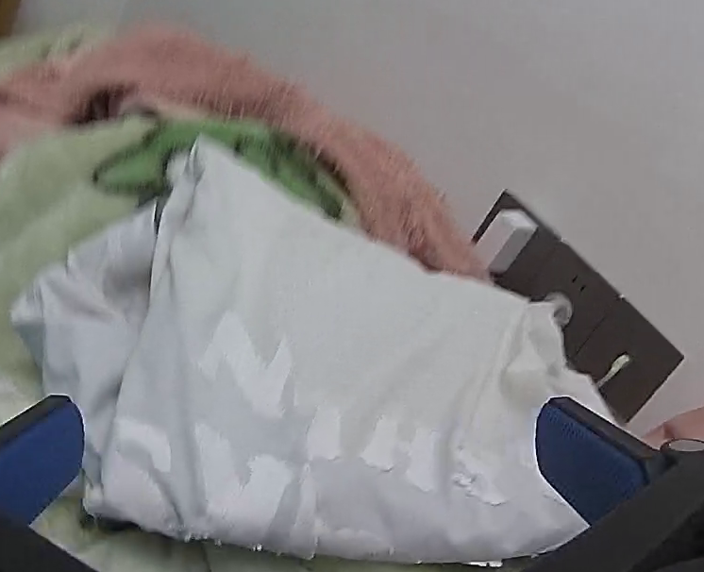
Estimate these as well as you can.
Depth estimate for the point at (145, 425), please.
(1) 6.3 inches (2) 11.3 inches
(2) 11.3 inches
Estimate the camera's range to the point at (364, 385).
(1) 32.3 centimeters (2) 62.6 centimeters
(1) 32.3 centimeters
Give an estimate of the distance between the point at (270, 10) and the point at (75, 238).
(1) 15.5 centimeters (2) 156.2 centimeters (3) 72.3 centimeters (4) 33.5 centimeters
(3) 72.3 centimeters
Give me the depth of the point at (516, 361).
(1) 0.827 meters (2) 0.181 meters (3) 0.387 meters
(3) 0.387 meters
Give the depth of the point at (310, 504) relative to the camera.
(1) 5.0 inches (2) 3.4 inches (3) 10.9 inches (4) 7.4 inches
(3) 10.9 inches
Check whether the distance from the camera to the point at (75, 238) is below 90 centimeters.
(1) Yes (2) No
(1) Yes
